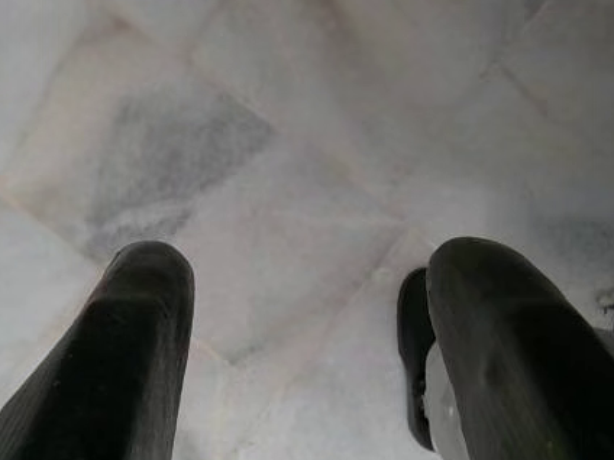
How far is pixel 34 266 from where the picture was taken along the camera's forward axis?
67.7 cm

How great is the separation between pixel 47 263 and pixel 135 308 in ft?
2.194

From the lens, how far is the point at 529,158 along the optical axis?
63.9 cm

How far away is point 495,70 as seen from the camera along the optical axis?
0.640m

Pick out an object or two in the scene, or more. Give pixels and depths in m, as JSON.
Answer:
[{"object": "tiled floor", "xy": [239, 115], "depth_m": 0.657}]

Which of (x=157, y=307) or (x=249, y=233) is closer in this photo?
(x=157, y=307)

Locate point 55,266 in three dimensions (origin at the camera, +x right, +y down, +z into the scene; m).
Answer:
(-0.297, 0.044, 0.675)

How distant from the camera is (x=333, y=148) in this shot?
651 mm

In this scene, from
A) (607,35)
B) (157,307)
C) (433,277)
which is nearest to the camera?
(157,307)

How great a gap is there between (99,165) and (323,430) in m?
0.395

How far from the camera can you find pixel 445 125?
25.33 inches

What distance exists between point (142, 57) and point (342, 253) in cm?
31.8

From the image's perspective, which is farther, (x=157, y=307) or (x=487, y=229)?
(x=487, y=229)

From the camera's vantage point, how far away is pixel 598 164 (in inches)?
25.01

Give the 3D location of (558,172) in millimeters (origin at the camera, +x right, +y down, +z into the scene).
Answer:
(263, -60, 638)

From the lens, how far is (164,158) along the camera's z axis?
66.3cm

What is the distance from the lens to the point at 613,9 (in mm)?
633

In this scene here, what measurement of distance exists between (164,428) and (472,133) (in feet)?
2.011
